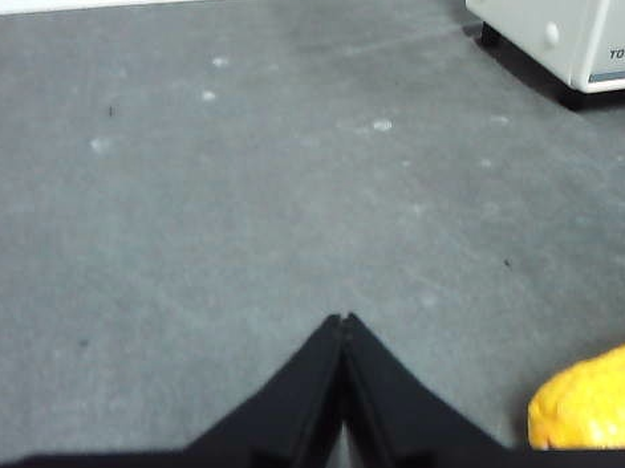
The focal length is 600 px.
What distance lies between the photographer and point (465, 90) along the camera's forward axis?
1.643 feet

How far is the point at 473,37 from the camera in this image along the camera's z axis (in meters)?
0.596

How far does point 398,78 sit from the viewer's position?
1.718 ft

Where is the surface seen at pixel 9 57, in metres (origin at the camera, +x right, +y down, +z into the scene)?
(-0.280, -0.164, 0.570)

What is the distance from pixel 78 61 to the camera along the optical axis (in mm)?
560

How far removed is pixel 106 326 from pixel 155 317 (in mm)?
23

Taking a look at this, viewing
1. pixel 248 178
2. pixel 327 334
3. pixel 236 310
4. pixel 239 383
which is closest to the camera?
pixel 327 334

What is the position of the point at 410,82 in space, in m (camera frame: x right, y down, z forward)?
(0.085, -0.132, 0.516)

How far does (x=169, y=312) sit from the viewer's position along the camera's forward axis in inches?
12.04

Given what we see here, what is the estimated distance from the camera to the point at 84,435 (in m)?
0.253

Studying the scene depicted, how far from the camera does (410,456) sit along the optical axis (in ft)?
0.229

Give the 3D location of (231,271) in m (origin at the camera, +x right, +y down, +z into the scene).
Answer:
(-0.044, 0.020, 0.329)

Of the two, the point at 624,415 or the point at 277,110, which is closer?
the point at 624,415

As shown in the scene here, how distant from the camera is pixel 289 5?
0.687 m

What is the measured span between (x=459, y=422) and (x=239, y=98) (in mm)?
442

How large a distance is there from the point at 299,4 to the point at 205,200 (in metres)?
0.395

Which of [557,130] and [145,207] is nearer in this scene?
[145,207]

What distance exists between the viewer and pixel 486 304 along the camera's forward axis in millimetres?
304

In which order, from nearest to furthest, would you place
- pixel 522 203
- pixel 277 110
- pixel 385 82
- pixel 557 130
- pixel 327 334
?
pixel 327 334 < pixel 522 203 < pixel 557 130 < pixel 277 110 < pixel 385 82

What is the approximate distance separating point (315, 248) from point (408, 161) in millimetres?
114

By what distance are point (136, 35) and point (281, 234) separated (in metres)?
0.365

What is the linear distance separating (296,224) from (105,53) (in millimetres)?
327
